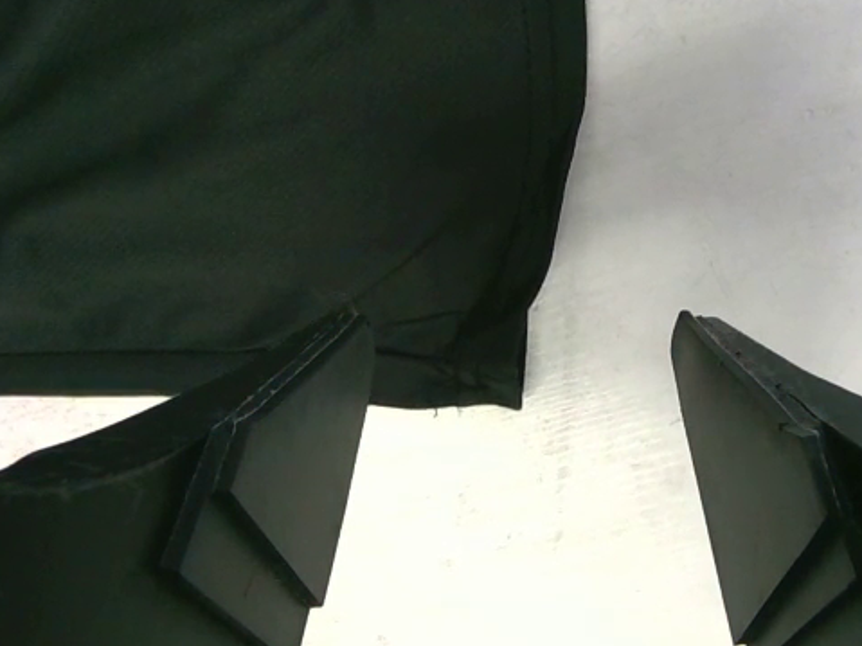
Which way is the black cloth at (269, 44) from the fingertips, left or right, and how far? That's 5.8 centimetres to the left.
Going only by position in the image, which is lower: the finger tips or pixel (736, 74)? The finger tips are lower in the image.
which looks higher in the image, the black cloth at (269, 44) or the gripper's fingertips In the image, the black cloth at (269, 44) appears higher than the gripper's fingertips.
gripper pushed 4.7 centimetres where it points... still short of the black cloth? yes
